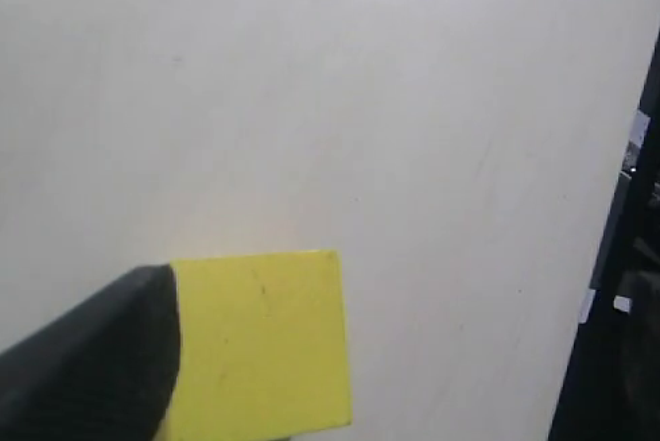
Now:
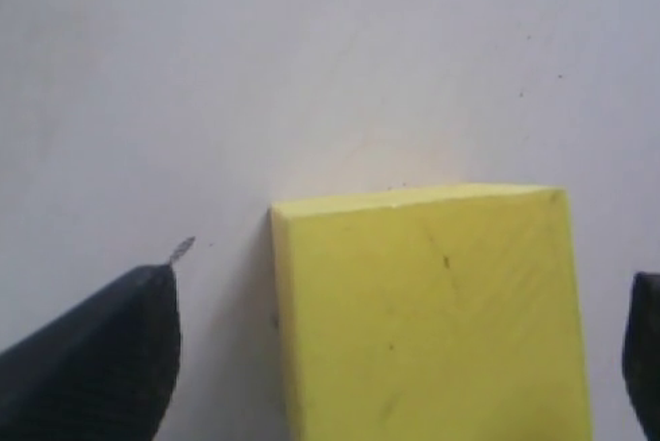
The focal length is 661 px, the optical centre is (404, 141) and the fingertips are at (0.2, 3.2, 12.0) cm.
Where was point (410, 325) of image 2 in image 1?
[239, 327]
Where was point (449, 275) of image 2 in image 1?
[264, 298]
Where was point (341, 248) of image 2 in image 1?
[200, 279]
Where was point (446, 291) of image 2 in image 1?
[262, 307]
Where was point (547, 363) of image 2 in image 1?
[323, 352]
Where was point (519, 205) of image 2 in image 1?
[309, 259]
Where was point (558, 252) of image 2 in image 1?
[332, 287]
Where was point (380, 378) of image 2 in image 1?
[219, 358]
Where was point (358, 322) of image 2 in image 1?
[207, 324]
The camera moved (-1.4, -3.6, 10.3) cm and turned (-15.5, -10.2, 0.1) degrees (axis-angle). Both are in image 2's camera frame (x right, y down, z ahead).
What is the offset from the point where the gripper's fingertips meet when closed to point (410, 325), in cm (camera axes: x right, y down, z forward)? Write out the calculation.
Match in image 1: (239, 327)
Lens distortion: small
With the camera's turn undone = (239, 327) rotated by (15.5, 10.2, -0.1) degrees = (364, 141)
Shift in y = 141 - 325 = -184 px
Pixels from centre = 141 - 141 = 0 px
Depth = (focal length × move down - pixels from centre × move ahead) / shift = (661 × (-3.6) - 0 × 10.3) / (-184) = (-2379.6 - 0) / (-184) = -2379.6 / (-184) = 12.9 cm
Right of the camera = (x - centre x) × depth / focal length = (410 - 404) × 12.9 / 661 = 0.1 cm
Down from the camera = (y - centre y) × depth / focal length = (325 - 141) × 12.9 / 661 = 3.6 cm
From the fingertips = (right, down, depth) - fingertips = (0.1, 3.6, 12.9) - (0.2, 3.2, 12.0) = (-0.1, 0.4, 0.9) cm
Between the fingers? maybe
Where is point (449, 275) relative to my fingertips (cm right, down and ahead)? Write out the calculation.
Match in image 1: (264, 298)
Lens distortion: small
With the camera's turn undone = (264, 298) rotated by (15.5, 10.2, -0.1) degrees = (387, 115)
Shift in y = 115 - 275 = -160 px
Pixels from centre = 115 - 141 = -26 px
Depth = (focal length × move down - pixels from centre × move ahead) / shift = (661 × (-3.6) - (-26) × 10.3) / (-160) = (-2379.6 - (-267.8)) / (-160) = -2111.8 / (-160) = 13.2 cm
Right of the camera = (x - centre x) × depth / focal length = (449 - 404) × 13.2 / 661 = 0.9 cm
Down from the camera = (y - centre y) × depth / focal length = (275 - 141) × 13.2 / 661 = 2.7 cm
From the fingertips = (right, down, depth) - fingertips = (0.9, 2.7, 13.2) - (0.2, 3.2, 12.0) = (0.7, -0.5, 1.2) cm
Between the fingers? maybe
